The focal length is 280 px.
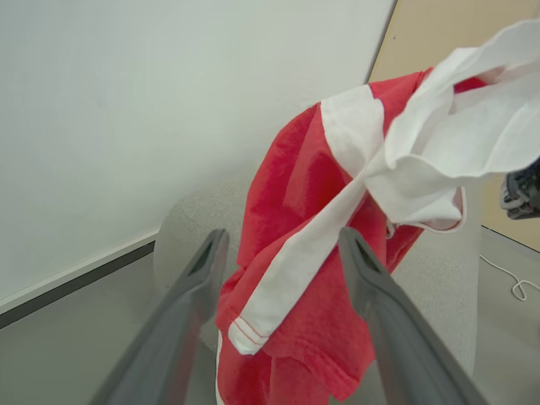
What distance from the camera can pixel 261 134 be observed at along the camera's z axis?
1006 millimetres

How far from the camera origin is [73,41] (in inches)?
17.97

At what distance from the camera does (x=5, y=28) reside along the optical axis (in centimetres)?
38.3

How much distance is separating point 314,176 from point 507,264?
1488mm

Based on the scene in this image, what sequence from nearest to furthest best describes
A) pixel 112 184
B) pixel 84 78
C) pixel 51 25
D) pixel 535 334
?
pixel 51 25 → pixel 84 78 → pixel 112 184 → pixel 535 334

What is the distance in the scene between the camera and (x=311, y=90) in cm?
114.7

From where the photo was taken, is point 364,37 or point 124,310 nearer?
point 124,310

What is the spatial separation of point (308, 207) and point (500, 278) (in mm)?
1364

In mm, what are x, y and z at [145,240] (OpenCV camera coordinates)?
(-350, 108, 780)

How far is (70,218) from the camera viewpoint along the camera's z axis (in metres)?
0.58

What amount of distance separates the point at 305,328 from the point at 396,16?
1632 mm

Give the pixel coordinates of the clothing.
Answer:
(310,225)

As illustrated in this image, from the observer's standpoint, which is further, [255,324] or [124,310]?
[124,310]

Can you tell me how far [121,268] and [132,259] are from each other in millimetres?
39

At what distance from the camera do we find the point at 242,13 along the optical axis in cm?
70.0

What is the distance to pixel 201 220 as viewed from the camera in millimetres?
486

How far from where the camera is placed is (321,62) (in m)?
1.10

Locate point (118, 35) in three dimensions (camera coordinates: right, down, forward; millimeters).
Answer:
(-275, -305, 507)
